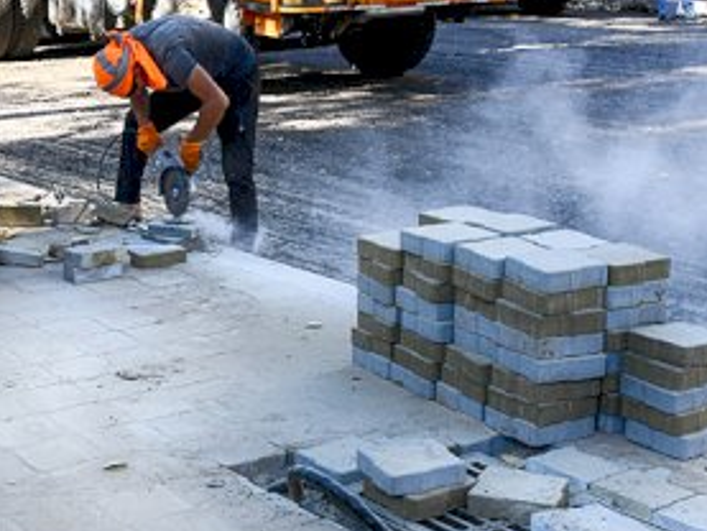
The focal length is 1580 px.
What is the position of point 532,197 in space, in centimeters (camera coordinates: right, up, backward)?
(106, 41, -970)

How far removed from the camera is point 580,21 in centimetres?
2150

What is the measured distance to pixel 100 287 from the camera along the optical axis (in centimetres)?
747

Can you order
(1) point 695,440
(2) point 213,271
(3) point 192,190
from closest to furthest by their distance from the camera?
(1) point 695,440, (2) point 213,271, (3) point 192,190

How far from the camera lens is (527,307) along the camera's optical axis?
18.0ft

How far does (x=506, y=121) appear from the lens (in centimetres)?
1276

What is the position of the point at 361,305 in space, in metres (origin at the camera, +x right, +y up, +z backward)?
(0.03, -0.15, -6.30)

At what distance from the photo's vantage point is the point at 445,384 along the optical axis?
594cm

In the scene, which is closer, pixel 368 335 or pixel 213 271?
pixel 368 335

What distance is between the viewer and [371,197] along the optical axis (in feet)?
32.0

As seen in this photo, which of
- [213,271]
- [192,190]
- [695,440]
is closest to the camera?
[695,440]

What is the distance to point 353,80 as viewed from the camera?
49.8ft

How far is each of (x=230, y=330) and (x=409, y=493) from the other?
204 cm

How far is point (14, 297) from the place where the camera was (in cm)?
725

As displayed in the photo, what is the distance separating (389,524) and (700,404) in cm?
125

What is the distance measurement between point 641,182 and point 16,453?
5870 mm

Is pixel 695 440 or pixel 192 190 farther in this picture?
pixel 192 190

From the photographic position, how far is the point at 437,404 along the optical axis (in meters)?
5.98

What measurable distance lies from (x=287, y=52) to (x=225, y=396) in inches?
473

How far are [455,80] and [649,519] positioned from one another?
10584mm

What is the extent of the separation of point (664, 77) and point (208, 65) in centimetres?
800

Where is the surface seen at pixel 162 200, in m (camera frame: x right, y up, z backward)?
(-1.14, 0.39, -9.36)
